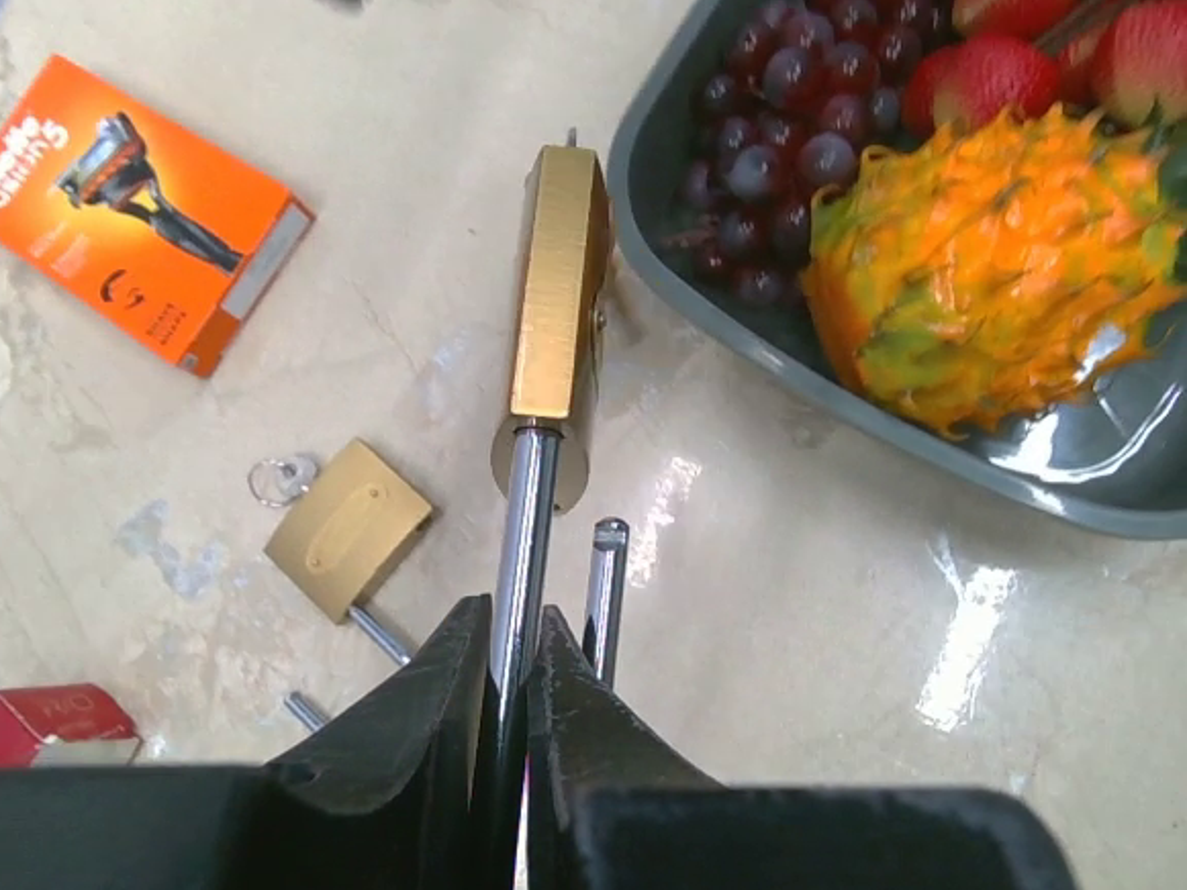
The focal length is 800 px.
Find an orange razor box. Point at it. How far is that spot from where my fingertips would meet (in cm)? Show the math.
Where the fingertips would meet: at (510, 619), depth ≈ 14.8 cm
Orange razor box: at (170, 235), depth ≈ 38.2 cm
Forward = object depth - fingertip depth = 38.2 - 14.8 = 23.4 cm
Right of the fingertips ≈ -17.7 cm
Down from the fingertips ≈ -14.6 cm
Total distance = √(forward² + right² + down²) = √(23.4² + (-17.7)² + (-14.6)²) = 32.8 cm
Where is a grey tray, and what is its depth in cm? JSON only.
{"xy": [1102, 462], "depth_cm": 29.3}
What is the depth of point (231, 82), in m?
0.419
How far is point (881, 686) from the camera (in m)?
0.304
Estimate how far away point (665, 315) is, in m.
0.348
